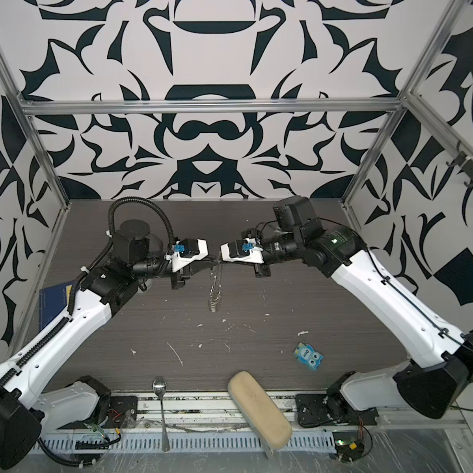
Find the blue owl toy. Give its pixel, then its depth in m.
(306, 353), 0.834 m
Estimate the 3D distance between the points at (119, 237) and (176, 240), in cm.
13.5
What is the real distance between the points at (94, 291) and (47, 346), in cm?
10.9
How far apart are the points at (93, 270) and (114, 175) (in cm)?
71.1
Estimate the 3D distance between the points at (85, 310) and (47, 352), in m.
0.082
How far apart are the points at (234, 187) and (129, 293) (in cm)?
79.0
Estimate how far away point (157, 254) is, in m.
0.612
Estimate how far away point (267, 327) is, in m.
0.906
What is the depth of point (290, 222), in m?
0.560
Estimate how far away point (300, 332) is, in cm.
88.7
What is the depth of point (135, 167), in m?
1.148
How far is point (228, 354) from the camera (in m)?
0.855
